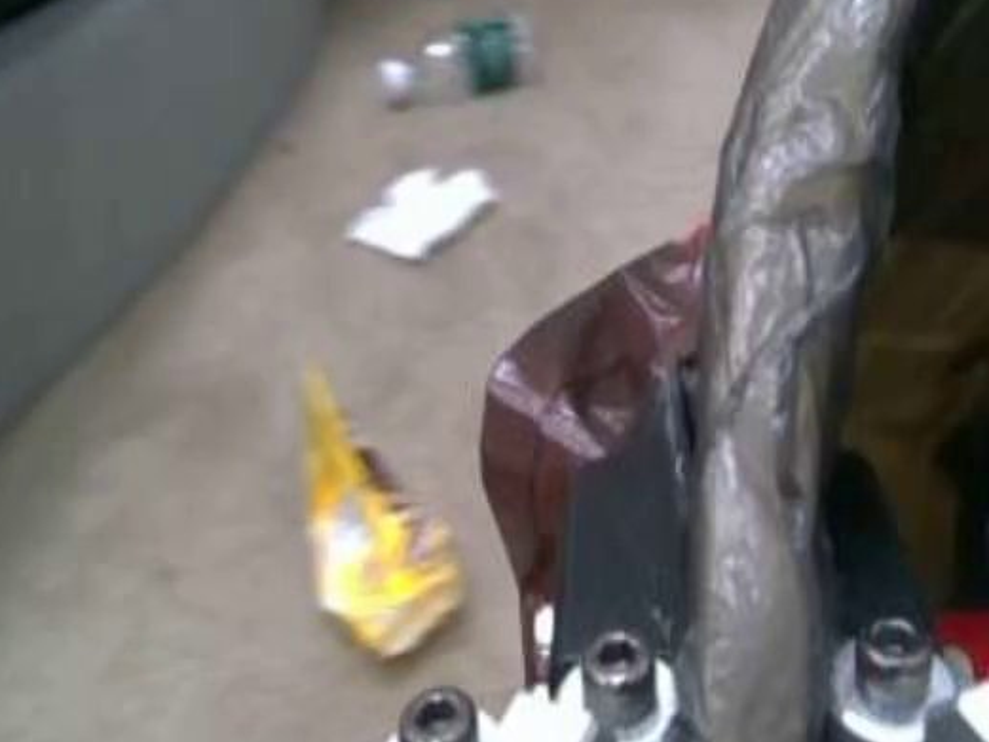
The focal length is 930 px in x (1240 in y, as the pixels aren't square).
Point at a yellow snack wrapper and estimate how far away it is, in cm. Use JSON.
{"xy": [388, 560], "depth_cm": 57.4}
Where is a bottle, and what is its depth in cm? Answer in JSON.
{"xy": [483, 57], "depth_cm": 105.3}
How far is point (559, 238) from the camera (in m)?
0.862
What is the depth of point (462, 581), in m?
0.602
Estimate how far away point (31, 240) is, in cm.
67.0
